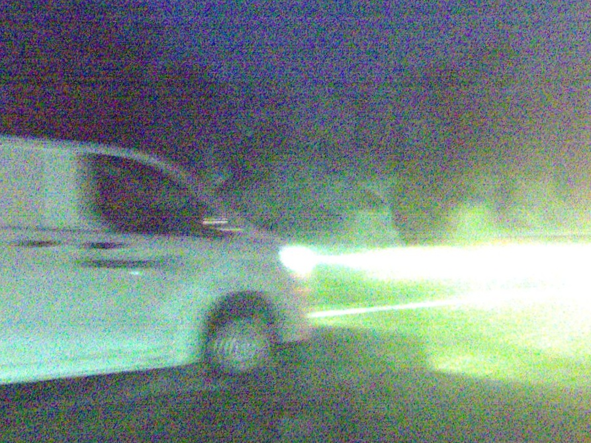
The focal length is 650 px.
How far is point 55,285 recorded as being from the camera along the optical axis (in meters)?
4.84

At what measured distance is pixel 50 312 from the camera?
4737 mm

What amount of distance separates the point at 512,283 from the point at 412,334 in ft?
16.7

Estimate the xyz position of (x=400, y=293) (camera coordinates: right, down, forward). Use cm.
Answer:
(168, 111, 1036)

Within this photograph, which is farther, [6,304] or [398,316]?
[398,316]

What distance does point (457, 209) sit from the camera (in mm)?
60086

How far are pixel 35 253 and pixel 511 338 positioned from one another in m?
4.92

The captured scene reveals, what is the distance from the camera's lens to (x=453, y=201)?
61.7m

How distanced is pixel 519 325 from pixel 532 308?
1.39 m

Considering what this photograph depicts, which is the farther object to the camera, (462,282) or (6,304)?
(462,282)

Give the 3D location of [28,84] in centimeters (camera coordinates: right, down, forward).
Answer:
(-1393, -691, 3419)

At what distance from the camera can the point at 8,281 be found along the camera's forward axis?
4.58 meters

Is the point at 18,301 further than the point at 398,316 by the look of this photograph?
No

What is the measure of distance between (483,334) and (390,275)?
351 centimetres

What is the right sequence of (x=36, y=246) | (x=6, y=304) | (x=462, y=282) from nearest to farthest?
1. (x=6, y=304)
2. (x=36, y=246)
3. (x=462, y=282)

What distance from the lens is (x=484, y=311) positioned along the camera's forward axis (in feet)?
29.6

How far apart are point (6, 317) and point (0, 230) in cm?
60

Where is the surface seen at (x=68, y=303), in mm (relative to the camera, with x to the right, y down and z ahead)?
(-1703, 589, 4961)

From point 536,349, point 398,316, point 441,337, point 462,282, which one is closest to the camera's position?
point 536,349

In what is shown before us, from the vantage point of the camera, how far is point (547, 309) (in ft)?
29.8

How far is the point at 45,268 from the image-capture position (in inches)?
190

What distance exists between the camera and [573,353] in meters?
6.52

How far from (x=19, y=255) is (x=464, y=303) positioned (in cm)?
681
